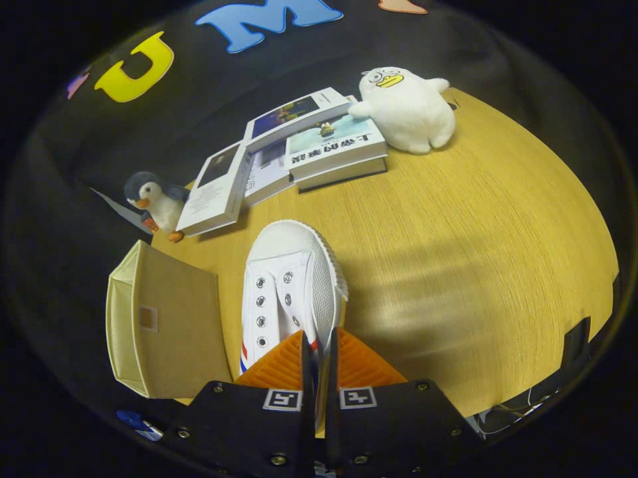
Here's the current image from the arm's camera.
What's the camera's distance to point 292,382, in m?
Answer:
Depth: 0.078m.
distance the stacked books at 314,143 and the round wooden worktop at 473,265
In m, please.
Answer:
Roughly 0.325m in a straight line.
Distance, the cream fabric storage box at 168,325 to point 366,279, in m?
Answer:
0.283m
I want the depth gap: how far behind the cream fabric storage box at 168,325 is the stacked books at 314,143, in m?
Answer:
0.118m.
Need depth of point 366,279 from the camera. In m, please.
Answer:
Maybe 0.268m.
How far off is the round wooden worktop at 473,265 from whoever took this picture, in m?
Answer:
About 0.218m.
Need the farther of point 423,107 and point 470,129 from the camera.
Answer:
Point 470,129 lies farther out.
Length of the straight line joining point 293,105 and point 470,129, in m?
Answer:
approx 0.394m
